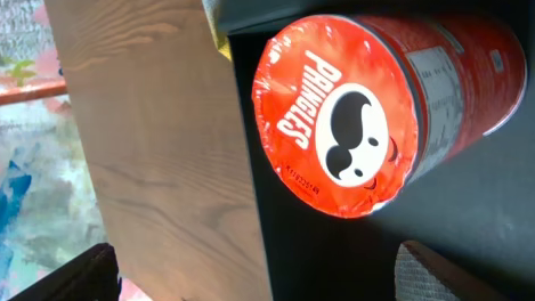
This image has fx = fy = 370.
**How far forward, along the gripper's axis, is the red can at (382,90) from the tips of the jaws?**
Around 3.5 cm.

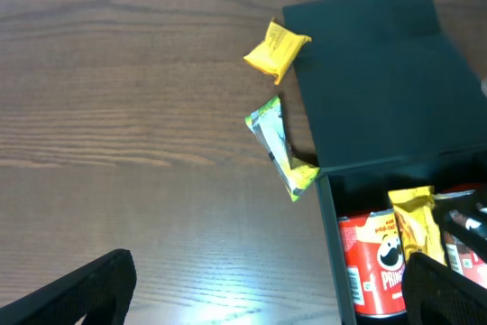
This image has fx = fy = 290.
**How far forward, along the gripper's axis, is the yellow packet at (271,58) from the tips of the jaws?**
Around 32.2 cm.

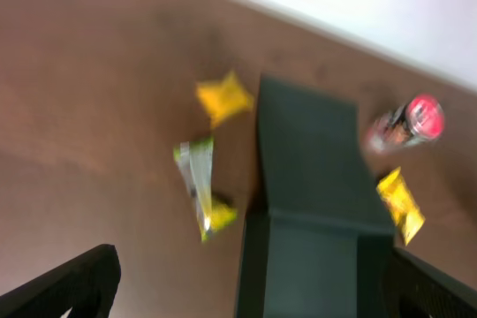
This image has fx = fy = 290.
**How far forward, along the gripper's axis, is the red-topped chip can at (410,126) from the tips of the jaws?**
Around 35.8 cm.

